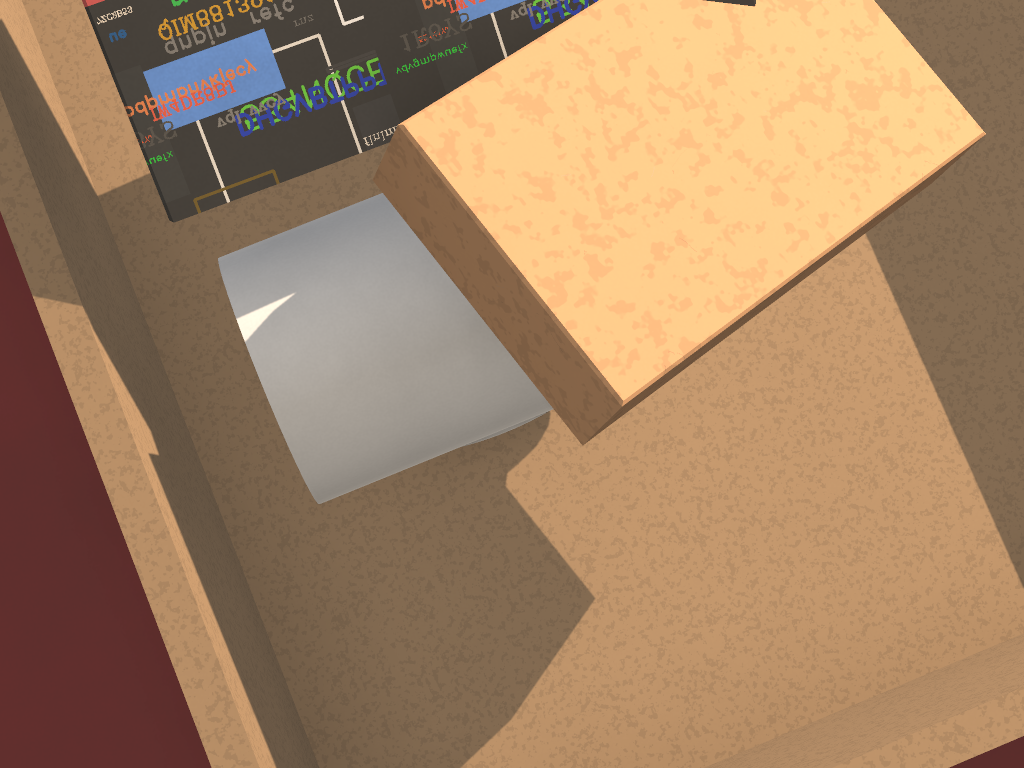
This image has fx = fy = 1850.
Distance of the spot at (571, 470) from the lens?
Its depth is about 0.564 m.

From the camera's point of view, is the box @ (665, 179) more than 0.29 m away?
Yes

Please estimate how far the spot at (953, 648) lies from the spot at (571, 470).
Approximately 0.127 m.

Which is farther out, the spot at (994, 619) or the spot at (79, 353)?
My answer is the spot at (994, 619).

